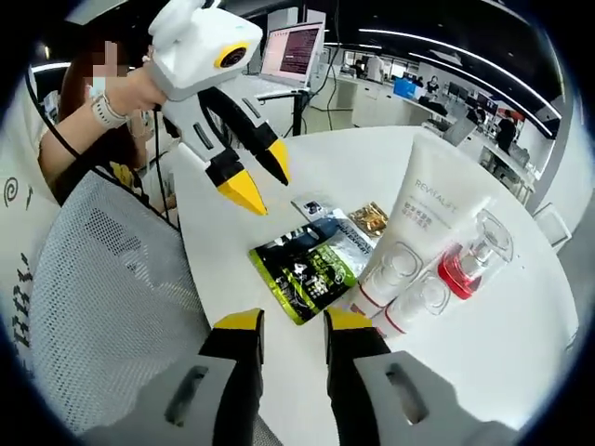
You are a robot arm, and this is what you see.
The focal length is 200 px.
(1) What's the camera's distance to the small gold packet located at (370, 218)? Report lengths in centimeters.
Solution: 30.9 cm.
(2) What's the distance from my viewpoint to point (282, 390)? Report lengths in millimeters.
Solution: Roughly 141 mm.
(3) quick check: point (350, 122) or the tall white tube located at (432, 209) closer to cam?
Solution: The tall white tube located at (432, 209).
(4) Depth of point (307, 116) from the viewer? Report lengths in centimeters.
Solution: Maybe 283.9 cm.
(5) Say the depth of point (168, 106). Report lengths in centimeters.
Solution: Roughly 10.5 cm from the viewpoint.
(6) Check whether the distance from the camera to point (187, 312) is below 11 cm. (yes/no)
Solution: No
